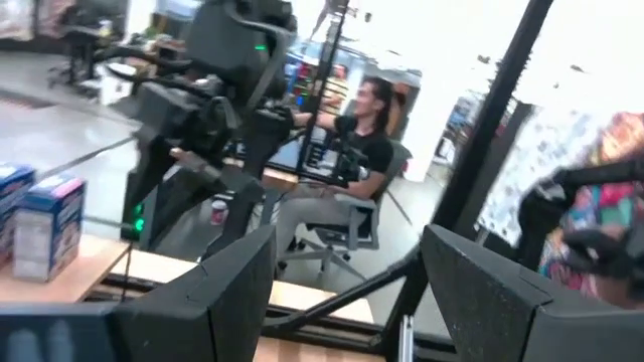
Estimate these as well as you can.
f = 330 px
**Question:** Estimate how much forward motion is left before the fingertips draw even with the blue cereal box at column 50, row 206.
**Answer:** 25.8 centimetres more.

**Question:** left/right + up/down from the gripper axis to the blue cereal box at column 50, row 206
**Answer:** The gripper should go 34.1 centimetres to the left and 10.3 centimetres down.

